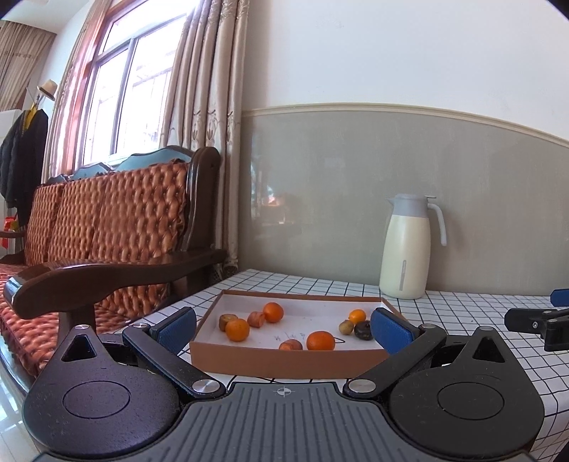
What's the camera's distance to the dark wrinkled fruit at (363, 330)? 438 millimeters.
Work out how much farther the spot at (223, 260) lies from the camera than the olive-coloured fruit at (345, 327) does. 426 millimeters.
Hey, which is nearer the camera, the wooden sofa at (107, 241) or the shallow brown box at (284, 356)? The shallow brown box.
whether the checked table at (462, 319) is farther from the viewer than the cream thermos jug at (405, 249)
True or false? False.
